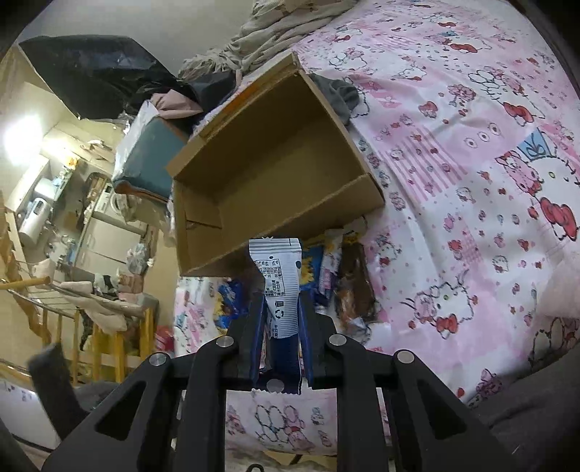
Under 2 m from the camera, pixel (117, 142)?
No
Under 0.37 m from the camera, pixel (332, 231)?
Yes
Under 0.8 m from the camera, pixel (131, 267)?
No
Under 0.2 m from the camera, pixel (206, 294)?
No
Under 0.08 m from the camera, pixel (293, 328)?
No
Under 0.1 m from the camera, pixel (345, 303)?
No
